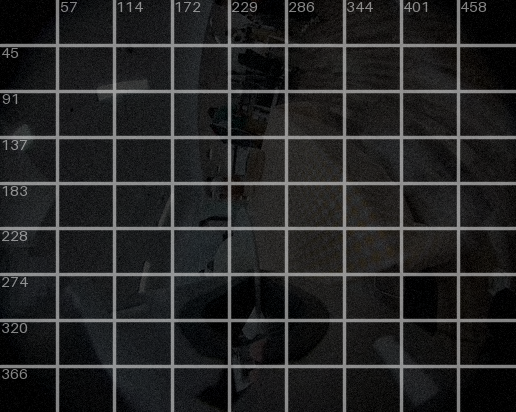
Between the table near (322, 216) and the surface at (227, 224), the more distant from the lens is the surface at (227, 224).
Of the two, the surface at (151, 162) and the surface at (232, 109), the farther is the surface at (151, 162).
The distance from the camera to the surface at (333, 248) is 0.16 meters.
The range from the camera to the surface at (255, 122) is 1.74 meters.
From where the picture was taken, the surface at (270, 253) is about 0.45 meters away.
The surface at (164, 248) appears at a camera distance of 3.30 meters.
